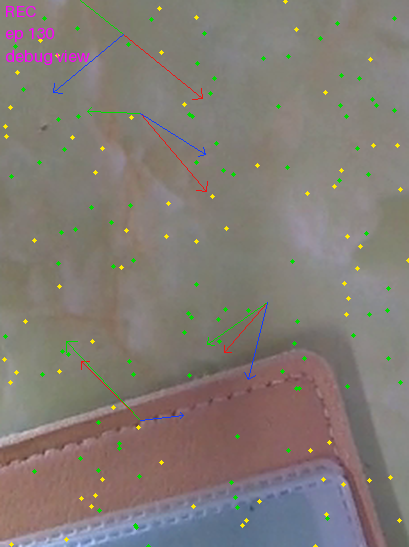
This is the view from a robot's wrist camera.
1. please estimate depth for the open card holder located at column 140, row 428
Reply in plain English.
4.2 inches, roughly.
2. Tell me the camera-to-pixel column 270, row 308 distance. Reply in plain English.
Maybe 4.4 inches.
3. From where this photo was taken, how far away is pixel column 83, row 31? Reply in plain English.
Pixel column 83, row 31 sits about 4.5 inches away.
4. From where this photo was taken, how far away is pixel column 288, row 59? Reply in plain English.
4.4 inches.
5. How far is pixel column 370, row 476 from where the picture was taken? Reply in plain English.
It's roughly 4.3 inches from the lens.
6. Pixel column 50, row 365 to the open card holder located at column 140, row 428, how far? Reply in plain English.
Best guess: 0.7 inches.
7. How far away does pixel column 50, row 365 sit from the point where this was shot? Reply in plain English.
The camera is 4.4 inches from pixel column 50, row 365.
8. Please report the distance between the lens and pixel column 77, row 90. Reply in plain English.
It's roughly 4.5 inches from the lens.
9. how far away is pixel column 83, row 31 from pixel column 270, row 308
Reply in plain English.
2.1 inches or so.
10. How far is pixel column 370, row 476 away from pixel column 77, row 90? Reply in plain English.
Roughly 3.0 inches.
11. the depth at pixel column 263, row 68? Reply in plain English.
Depth: 4.4 inches.
